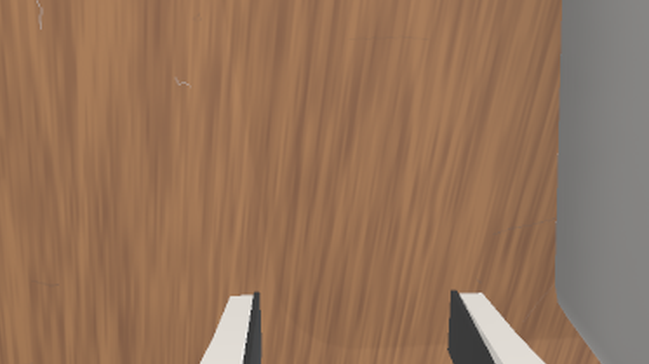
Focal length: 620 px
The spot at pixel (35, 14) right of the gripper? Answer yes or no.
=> no
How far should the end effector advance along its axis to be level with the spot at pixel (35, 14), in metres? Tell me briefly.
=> 0.063 m from the fingertips.
